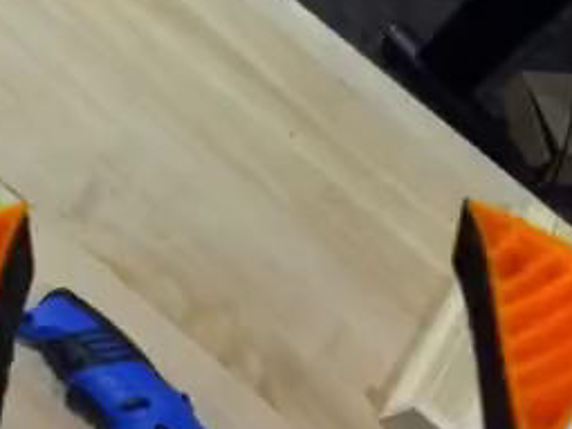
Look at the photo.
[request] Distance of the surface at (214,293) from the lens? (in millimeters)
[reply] 591 mm
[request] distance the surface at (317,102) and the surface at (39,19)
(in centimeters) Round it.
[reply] 24 cm
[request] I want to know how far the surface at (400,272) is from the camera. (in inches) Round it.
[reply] 26 in
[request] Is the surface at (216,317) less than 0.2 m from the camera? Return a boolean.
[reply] False
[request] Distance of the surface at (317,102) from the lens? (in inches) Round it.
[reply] 28 in
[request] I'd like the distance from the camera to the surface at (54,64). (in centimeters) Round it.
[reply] 61 cm
